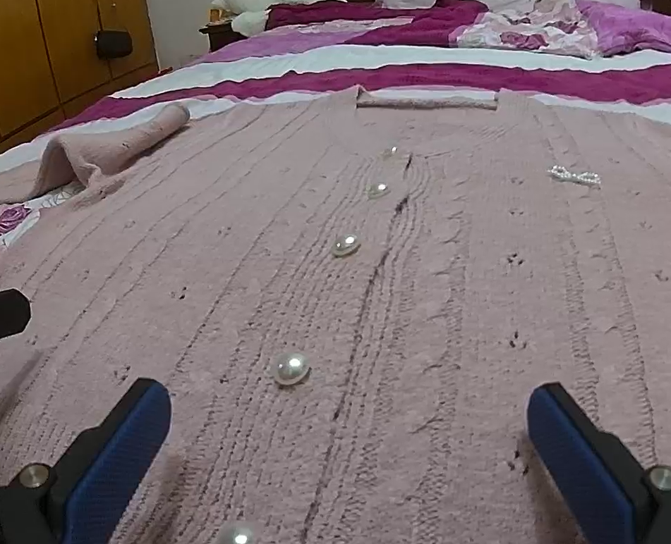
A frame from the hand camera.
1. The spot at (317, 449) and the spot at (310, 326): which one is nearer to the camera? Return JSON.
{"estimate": "spot at (317, 449)"}
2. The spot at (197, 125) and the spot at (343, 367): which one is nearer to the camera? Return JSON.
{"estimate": "spot at (343, 367)"}
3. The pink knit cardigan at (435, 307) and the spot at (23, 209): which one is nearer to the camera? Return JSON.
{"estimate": "pink knit cardigan at (435, 307)"}
